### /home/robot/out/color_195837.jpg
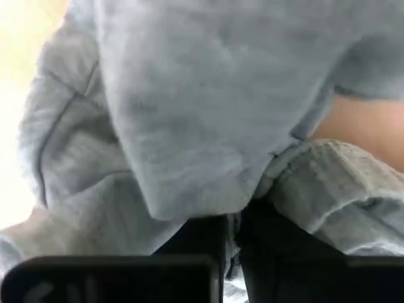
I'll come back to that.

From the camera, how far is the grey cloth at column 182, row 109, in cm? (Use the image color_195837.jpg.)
8.2cm
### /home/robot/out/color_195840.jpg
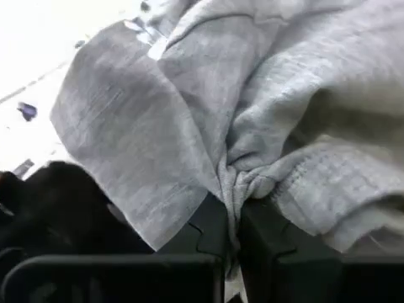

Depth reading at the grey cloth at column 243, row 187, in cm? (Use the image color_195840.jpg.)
8.7cm
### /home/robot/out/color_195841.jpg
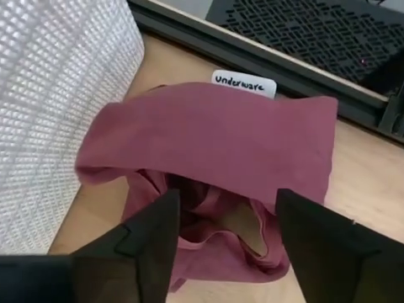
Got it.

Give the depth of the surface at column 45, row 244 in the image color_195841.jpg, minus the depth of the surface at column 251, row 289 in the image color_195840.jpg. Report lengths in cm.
13.4cm
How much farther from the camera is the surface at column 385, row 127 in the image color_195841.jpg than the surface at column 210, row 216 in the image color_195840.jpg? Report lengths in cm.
12.2cm
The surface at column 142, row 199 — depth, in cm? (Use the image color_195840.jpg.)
9.7cm
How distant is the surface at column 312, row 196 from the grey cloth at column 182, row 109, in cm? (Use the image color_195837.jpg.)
4.8cm
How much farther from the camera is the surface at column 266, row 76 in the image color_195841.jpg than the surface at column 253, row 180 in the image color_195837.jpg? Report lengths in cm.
13.3cm
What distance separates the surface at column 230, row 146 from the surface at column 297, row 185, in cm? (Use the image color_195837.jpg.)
2.5cm
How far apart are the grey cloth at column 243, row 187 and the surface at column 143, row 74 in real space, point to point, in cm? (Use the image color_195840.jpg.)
5.2cm
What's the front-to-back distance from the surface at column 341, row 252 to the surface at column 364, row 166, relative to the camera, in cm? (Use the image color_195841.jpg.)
14.6cm
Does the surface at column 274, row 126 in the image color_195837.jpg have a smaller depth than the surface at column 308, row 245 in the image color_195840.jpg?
no
